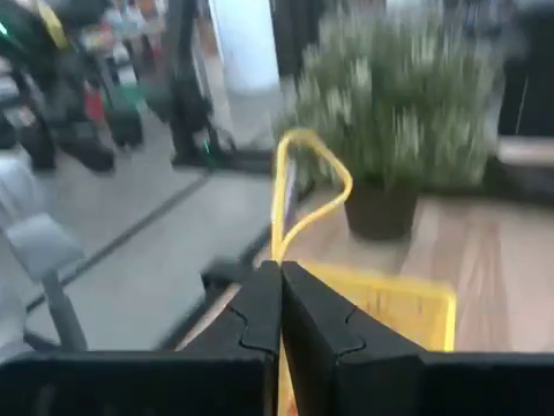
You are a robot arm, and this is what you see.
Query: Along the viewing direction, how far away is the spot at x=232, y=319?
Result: approx. 6.9 centimetres
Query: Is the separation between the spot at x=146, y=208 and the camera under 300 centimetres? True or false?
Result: true
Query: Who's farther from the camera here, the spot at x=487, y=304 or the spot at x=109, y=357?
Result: the spot at x=487, y=304
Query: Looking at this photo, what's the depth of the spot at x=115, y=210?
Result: approx. 228.1 centimetres
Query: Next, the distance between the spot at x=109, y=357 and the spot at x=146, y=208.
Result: approx. 235.6 centimetres
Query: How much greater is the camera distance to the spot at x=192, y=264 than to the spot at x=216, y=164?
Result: approx. 112.9 centimetres
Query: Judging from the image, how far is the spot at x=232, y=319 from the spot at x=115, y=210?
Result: approx. 243.2 centimetres
